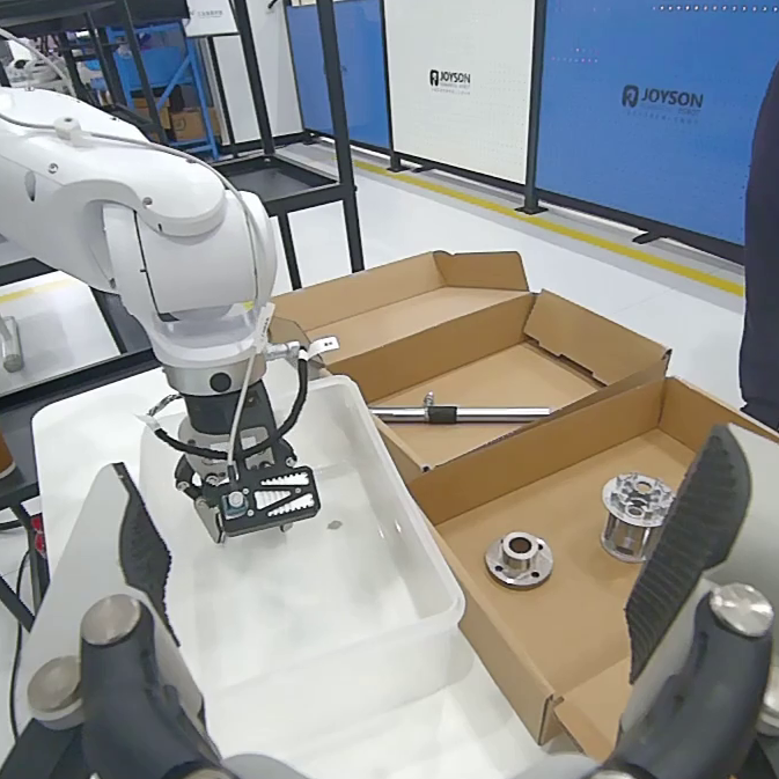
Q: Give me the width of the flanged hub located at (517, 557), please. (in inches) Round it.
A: Approximately 2in.
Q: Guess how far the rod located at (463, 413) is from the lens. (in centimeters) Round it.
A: About 63cm from the camera.
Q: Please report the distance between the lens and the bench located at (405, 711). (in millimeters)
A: Around 368mm.
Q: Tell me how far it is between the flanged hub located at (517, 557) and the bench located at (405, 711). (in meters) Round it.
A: Around 0.14m.
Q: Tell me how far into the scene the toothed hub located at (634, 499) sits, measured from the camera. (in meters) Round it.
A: 0.44m from the camera.
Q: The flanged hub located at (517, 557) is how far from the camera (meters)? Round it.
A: The depth is 0.45m.
